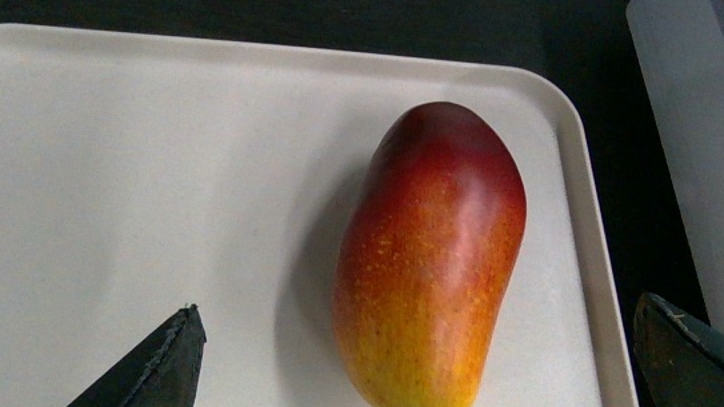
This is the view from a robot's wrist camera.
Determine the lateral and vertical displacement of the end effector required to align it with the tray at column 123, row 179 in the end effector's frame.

left by 11.3 cm and down by 4.2 cm

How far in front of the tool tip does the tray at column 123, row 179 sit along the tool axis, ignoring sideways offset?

12.7 cm

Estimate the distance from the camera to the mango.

17.1 cm

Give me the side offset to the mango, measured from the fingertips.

right by 1.2 cm

